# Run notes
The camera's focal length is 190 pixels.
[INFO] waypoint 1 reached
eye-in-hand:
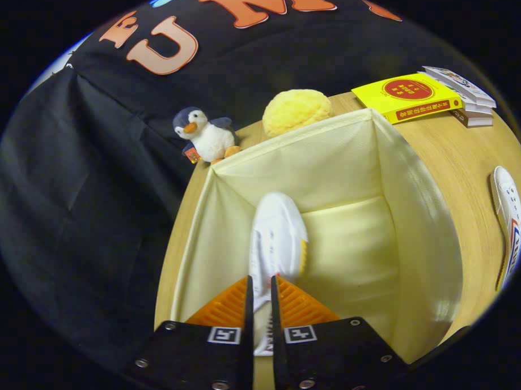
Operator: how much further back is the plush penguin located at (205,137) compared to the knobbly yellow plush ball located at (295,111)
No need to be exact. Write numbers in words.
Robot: Fourteen centimetres.
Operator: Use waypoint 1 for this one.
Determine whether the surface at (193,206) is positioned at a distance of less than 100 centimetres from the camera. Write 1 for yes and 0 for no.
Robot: 1
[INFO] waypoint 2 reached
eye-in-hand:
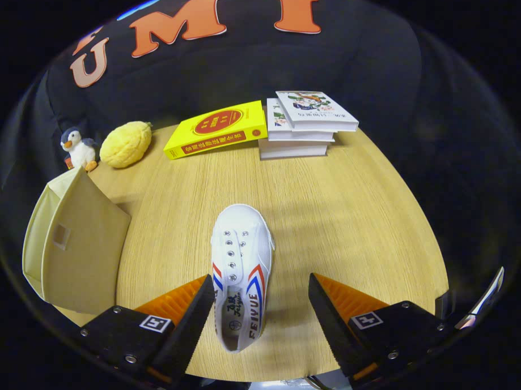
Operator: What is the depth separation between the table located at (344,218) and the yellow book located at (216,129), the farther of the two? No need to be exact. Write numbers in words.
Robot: Thirteen centimetres.
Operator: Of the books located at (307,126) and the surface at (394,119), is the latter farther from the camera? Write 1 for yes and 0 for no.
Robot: 1
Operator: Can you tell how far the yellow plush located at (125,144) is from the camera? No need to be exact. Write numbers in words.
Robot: Thirty-nine centimetres.
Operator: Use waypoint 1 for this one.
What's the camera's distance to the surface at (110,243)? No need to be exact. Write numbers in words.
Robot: Fifty-five centimetres.
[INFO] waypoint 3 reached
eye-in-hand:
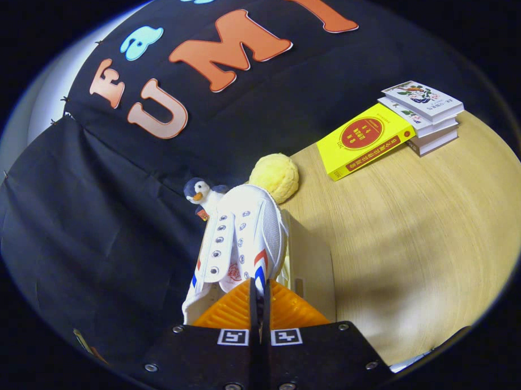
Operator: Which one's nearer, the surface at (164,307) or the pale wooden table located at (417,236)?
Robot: The pale wooden table located at (417,236).
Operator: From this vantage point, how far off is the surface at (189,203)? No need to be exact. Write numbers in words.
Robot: One hundred five centimetres.
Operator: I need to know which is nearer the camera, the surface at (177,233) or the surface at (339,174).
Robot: The surface at (339,174).
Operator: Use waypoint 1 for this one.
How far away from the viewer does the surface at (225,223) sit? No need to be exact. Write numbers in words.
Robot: Twenty-three centimetres.
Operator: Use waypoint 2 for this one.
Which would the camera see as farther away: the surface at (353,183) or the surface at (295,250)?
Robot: The surface at (353,183).
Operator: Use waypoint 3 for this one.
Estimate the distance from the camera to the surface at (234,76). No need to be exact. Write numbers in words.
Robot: Fifty-three centimetres.
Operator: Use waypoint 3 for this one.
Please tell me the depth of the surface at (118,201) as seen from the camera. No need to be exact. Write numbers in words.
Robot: Seventy-eight centimetres.
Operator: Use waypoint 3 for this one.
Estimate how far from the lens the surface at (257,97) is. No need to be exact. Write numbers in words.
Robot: Fifty-nine centimetres.
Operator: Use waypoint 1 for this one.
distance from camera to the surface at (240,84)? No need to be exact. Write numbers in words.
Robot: Fifty-six centimetres.
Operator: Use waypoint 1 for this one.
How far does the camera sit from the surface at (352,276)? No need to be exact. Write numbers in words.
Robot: Nineteen centimetres.
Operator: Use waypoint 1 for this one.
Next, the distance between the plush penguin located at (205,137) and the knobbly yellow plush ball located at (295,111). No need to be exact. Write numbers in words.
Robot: Twenty-six centimetres.
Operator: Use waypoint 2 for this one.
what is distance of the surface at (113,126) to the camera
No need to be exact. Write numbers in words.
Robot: Sixty-one centimetres.
